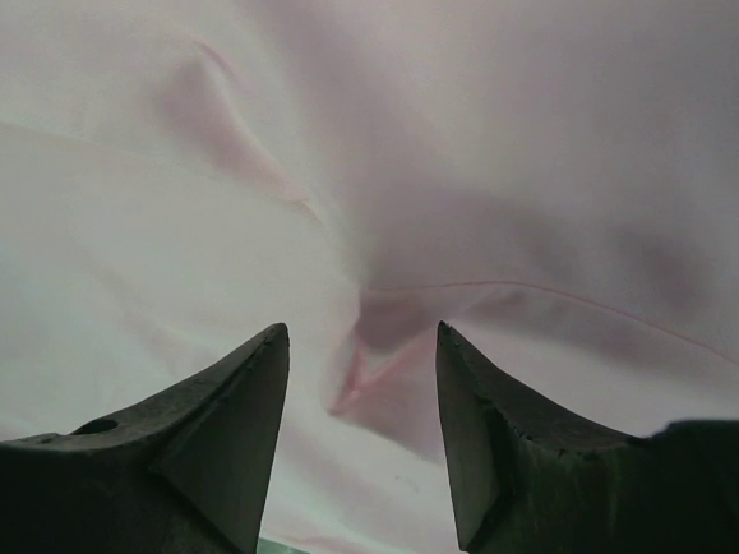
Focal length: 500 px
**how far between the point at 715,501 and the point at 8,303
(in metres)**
approx 0.270 metres

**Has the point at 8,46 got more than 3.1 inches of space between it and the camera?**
yes

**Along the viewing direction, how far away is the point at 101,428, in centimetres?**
It's about 7.5 centimetres away.

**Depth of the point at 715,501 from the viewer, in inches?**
Estimated at 1.2 inches.

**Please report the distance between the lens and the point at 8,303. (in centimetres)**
The camera is 22.7 centimetres from the point at 8,303.

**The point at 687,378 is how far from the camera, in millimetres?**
Around 168 millimetres.

